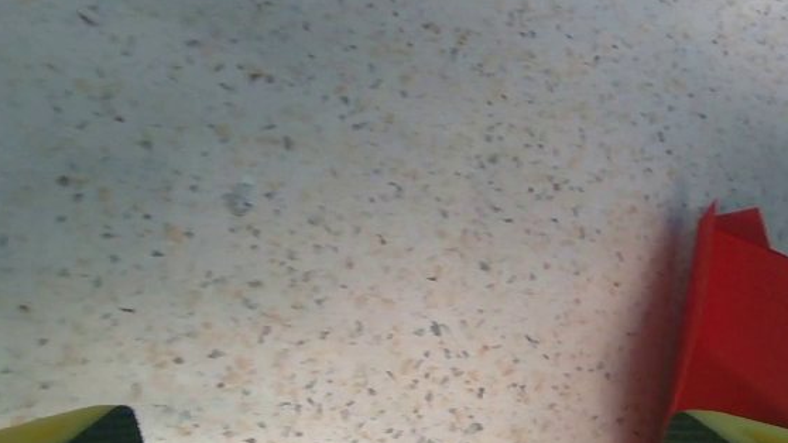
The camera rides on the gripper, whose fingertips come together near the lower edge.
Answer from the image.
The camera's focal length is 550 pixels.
**Question:** can u tell if the paper plane near (760, 322) is left or right of gripper
Return JSON.
**Answer:** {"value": "right"}

**Question:** What is the depth value of the paper plane near (760, 322) (centimeters)? Return JSON.
**Answer:** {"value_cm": 21.6}

